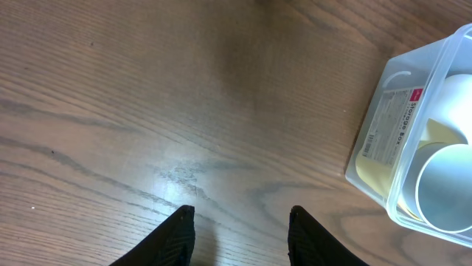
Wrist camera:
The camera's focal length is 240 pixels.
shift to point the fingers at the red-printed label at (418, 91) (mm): right: 154 and up: 17
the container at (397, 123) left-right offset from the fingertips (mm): right: 146
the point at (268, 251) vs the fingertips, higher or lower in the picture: lower
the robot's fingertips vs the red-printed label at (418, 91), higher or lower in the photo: lower
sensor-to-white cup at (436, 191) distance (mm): 209
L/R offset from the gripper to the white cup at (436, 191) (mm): right: 176
